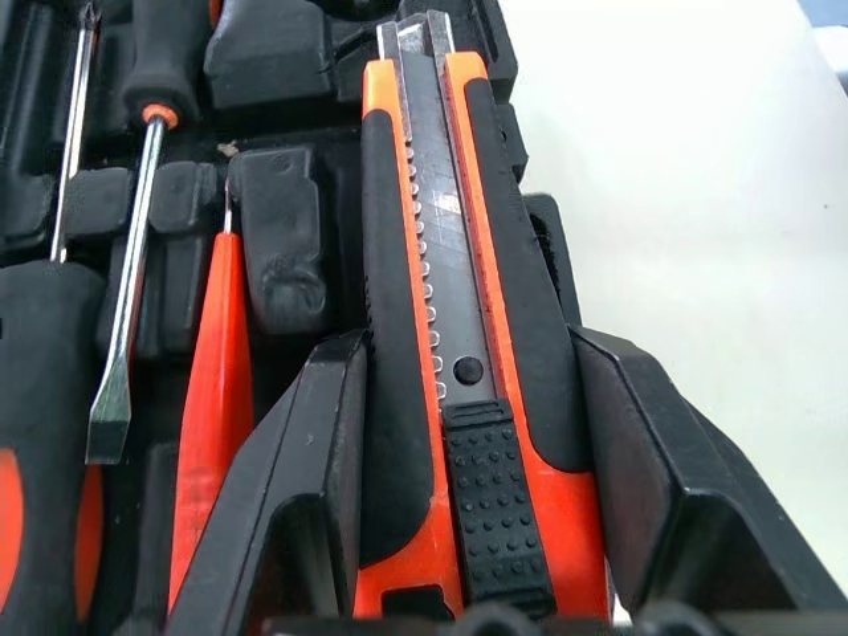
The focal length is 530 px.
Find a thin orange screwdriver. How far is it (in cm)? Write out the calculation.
Position in the image: (219, 400)
Edge pixels: (187, 394), (252, 406)
Size in the image = sqrt((252 - 187)^2 + (406 - 394)^2) = 66 px
True size: about 1.3 cm
Depth = focal length * true size / size in the image = 530 * 1.3 / 66 = 10.4 cm
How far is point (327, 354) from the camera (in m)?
0.082
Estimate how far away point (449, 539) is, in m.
0.075
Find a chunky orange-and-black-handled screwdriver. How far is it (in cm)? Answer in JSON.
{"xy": [172, 32], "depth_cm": 14.4}
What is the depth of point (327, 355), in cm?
8.1
